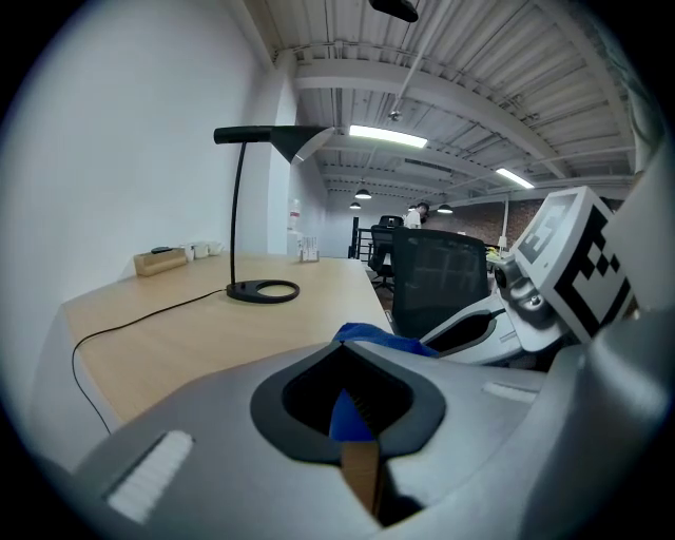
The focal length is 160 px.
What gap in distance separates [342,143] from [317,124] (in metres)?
0.666

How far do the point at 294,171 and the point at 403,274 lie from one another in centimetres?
271.3

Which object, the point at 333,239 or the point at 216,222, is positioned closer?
the point at 216,222

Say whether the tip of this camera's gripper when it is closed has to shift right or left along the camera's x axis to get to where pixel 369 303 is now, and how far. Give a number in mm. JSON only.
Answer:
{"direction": "right", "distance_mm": 80}

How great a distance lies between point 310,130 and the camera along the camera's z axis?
32.8 cm

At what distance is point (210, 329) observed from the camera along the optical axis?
249 mm

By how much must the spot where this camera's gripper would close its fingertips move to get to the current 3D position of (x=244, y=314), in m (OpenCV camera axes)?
(-0.220, 0.060, 0.210)

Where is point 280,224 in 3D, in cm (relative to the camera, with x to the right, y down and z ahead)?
(-60.1, -41.7, 156.2)

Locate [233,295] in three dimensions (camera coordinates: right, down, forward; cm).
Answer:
(-28.3, 8.5, 38.2)

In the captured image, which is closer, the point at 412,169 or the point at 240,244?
the point at 240,244

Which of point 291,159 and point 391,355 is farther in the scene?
point 291,159

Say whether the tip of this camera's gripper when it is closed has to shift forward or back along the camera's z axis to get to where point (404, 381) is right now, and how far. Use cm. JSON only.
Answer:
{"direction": "back", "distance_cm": 5.3}

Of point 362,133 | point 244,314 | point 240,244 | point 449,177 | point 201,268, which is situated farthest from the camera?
point 449,177

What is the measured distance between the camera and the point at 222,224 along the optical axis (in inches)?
40.96

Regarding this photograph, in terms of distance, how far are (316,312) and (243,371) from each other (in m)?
0.307

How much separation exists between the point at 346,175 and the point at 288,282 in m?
4.855

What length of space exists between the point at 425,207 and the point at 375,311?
264.8 cm

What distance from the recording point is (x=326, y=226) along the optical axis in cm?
498.4

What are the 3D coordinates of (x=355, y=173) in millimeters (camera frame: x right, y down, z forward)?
(535, -2776, 4454)

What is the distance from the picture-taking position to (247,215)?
1255mm

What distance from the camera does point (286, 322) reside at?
31.6cm

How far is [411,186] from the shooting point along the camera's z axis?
446.4 cm

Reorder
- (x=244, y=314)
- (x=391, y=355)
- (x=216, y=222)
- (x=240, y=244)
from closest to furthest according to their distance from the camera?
(x=391, y=355)
(x=244, y=314)
(x=216, y=222)
(x=240, y=244)

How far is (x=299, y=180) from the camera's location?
9.066ft

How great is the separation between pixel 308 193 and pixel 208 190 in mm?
2893

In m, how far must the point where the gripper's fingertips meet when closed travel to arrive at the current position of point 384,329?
0.237

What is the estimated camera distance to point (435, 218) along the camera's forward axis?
15.846 ft
